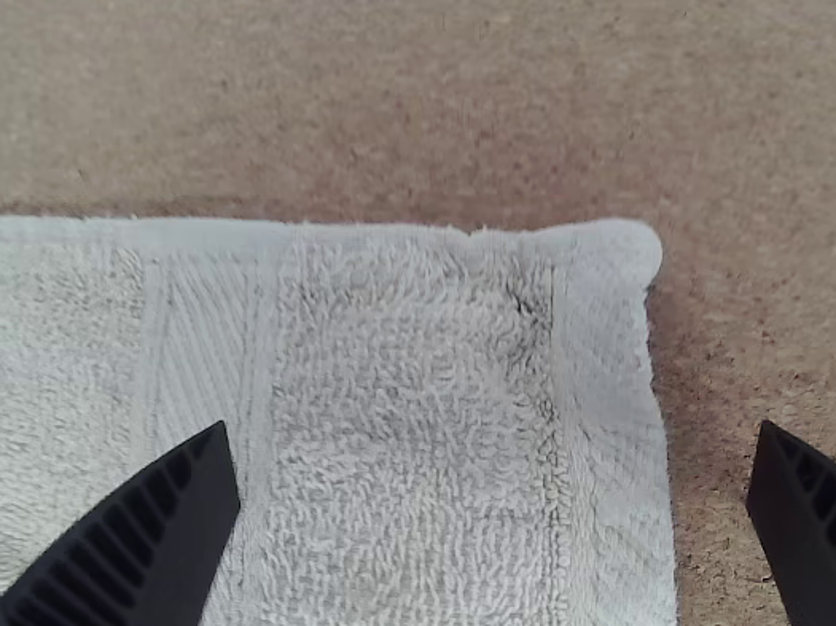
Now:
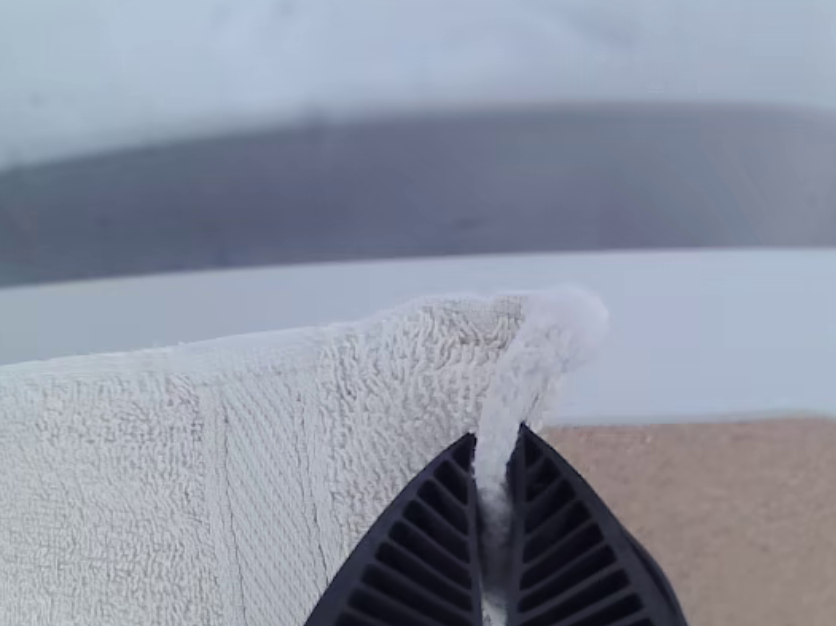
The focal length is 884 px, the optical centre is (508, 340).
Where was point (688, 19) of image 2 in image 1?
out of view
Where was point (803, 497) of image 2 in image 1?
out of view
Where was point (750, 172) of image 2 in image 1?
out of view
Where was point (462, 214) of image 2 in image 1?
out of view
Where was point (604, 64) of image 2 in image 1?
out of view
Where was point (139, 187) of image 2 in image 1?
out of view
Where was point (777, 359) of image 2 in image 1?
out of view
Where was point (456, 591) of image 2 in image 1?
on the gripper
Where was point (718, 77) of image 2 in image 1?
out of view
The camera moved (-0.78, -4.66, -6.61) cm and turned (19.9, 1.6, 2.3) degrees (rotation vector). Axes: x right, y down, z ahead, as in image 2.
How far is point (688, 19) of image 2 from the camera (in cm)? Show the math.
In image 1: out of view, so can't triangulate
Depth ≈ 49.5 cm
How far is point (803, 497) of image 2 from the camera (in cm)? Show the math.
In image 1: out of view, so can't triangulate
Depth ≈ 22.2 cm
